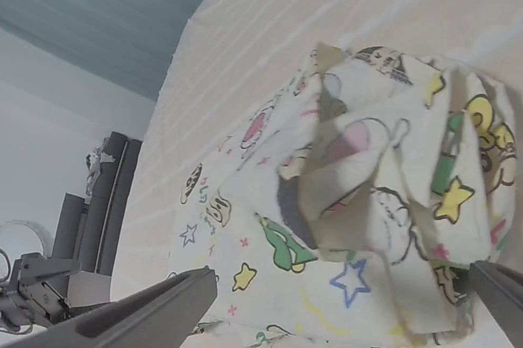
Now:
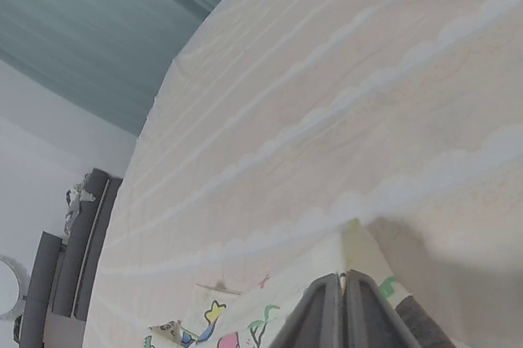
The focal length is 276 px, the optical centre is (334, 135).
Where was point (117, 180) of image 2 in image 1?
[135, 142]
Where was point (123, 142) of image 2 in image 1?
[140, 105]
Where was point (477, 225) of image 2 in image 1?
[408, 26]
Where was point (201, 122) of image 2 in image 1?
[232, 46]
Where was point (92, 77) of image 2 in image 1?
[106, 45]
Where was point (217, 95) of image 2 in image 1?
[244, 24]
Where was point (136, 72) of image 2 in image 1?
[149, 36]
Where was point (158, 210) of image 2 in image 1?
[196, 119]
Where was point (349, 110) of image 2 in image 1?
out of view
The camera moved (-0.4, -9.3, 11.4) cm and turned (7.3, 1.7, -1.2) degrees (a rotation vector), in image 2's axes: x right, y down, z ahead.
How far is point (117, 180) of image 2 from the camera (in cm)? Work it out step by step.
Same point in image 1: (135, 142)
Lens distortion: too large to triangulate
Estimated depth ≈ 197.4 cm
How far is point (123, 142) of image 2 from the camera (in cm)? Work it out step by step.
Same point in image 1: (140, 105)
Lens distortion: too large to triangulate
Estimated depth ≈ 214.8 cm
